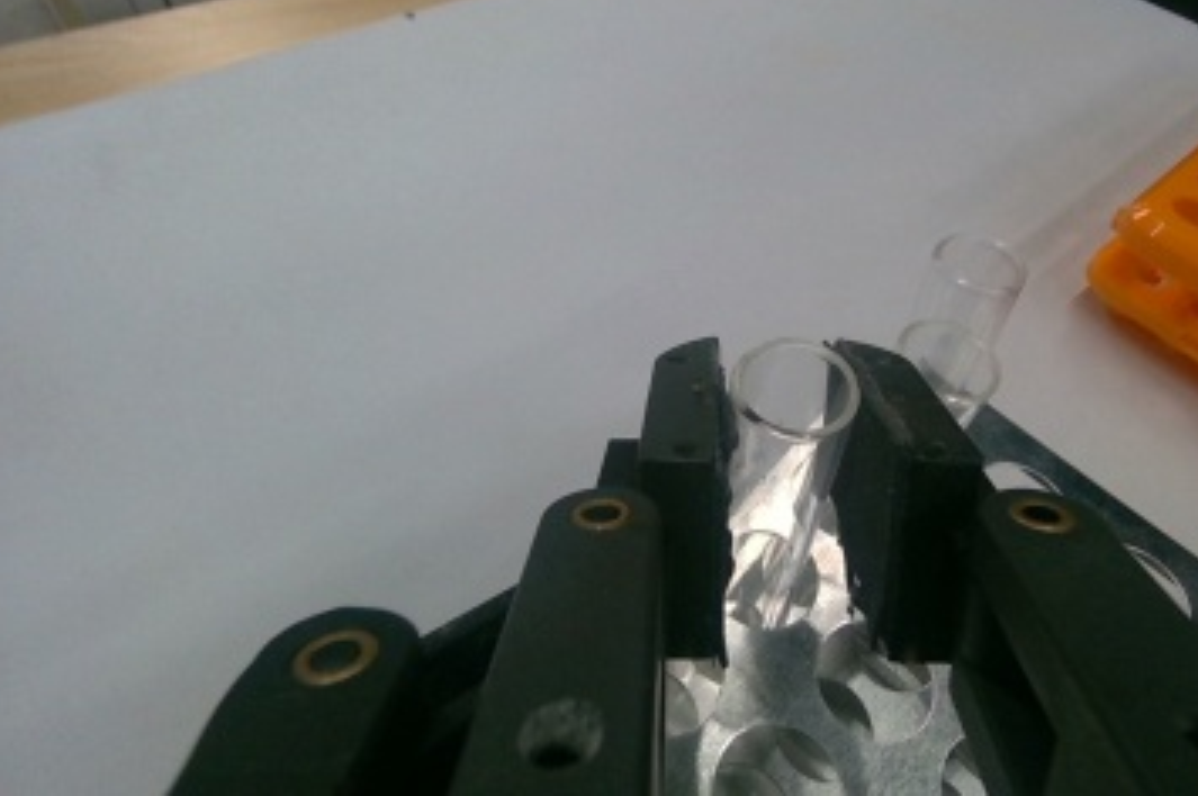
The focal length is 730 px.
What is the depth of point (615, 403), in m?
0.230
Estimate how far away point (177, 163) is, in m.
0.276
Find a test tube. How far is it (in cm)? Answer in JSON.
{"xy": [794, 389], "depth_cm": 9.6}
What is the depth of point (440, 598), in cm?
18.7
